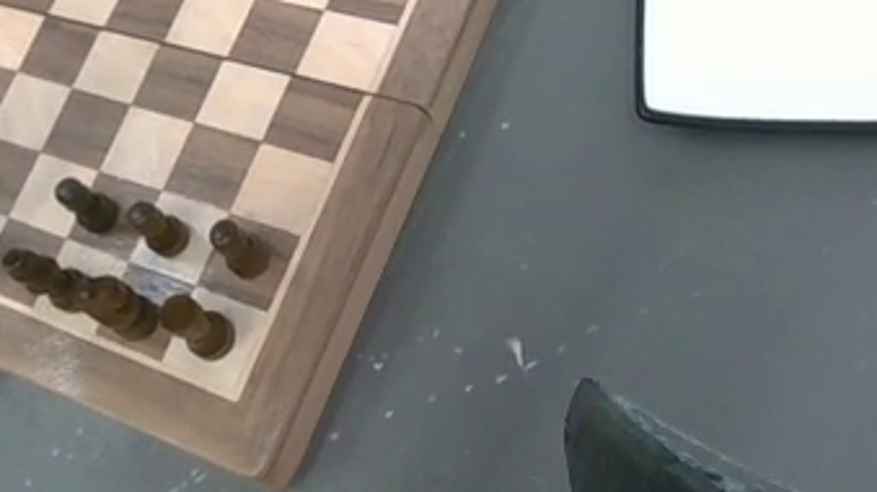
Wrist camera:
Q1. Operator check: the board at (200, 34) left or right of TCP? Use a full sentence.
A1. Relative to my fingers, the board at (200, 34) is on my left.

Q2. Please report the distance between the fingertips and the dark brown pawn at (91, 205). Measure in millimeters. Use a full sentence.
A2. Distance from the claw tips to the dark brown pawn at (91, 205) is estimated at 243mm.

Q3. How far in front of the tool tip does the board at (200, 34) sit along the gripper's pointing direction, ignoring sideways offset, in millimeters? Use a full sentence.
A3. To be level with the board at (200, 34), the gripper must still advance 254mm.

